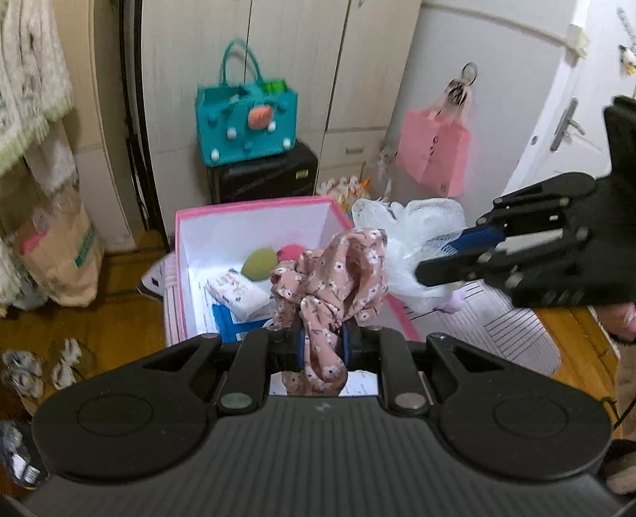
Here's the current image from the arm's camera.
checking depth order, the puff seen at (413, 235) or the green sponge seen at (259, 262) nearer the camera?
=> Closer: the puff
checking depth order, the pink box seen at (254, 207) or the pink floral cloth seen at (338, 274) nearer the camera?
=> Closer: the pink floral cloth
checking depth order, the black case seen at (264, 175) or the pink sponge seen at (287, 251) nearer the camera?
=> Closer: the pink sponge
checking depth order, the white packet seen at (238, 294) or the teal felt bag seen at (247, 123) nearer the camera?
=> Closer: the white packet
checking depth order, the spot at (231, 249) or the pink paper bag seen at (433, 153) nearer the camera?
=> Closer: the spot at (231, 249)
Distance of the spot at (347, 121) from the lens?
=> It's about 119 cm away.
